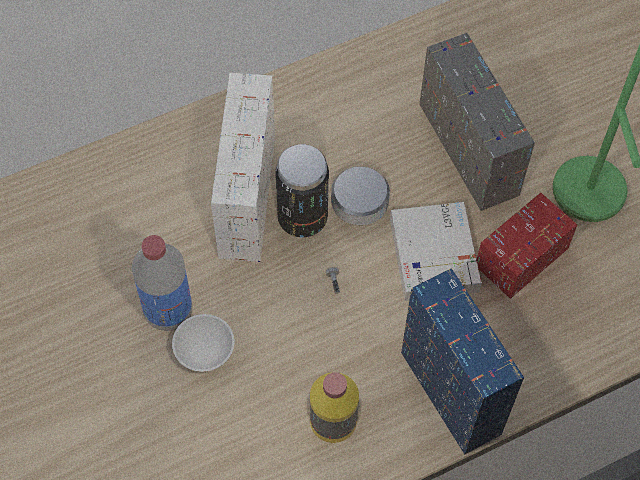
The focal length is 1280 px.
The jar near [302, 190] is at a depth of 1.73 m.
From the lens, the box near [459, 361] is about 1.54 m away.
The segment joining the box near [459, 361] and the jar near [302, 190] has a length of 0.35 m.
From the camera's viewpoint, the closer of the spot at [447, 311] and the spot at [380, 39] is the spot at [447, 311].
